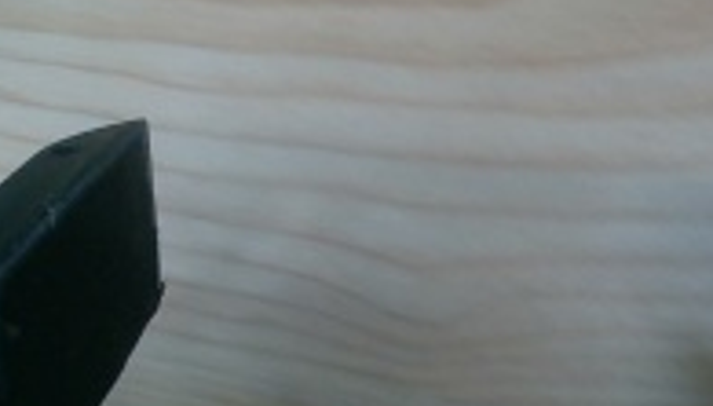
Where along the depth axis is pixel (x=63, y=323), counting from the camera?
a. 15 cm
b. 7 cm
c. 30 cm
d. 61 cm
b
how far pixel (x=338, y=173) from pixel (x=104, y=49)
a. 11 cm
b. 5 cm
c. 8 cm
b
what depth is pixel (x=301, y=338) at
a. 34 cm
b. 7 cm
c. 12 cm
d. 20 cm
c
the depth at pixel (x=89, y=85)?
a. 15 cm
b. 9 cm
a
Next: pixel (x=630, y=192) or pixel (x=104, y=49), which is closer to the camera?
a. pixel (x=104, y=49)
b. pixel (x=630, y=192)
b
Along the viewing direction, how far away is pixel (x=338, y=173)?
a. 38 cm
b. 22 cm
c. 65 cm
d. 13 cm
d
